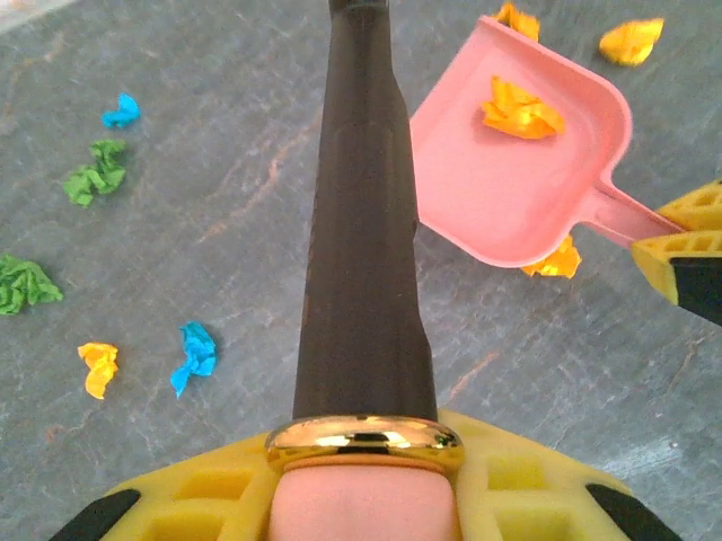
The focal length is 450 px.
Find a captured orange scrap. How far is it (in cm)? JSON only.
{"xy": [98, 355], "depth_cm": 39.4}
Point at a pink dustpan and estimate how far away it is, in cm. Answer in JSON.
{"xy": [504, 196], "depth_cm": 29.9}
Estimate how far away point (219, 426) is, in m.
0.387
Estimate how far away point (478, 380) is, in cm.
37.0
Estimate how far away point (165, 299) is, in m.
0.412
